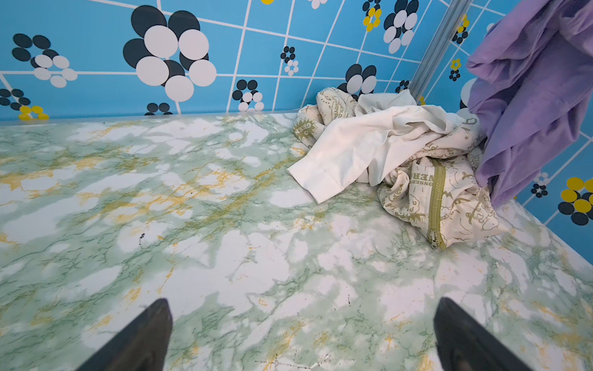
Find a white cloth and give the pixel.
Answer:
column 366, row 143
Point column 37, row 95 from point column 91, row 71, distance? Answer in mm. Tell me briefly.
Answer:
Roughly 94 mm in a straight line.
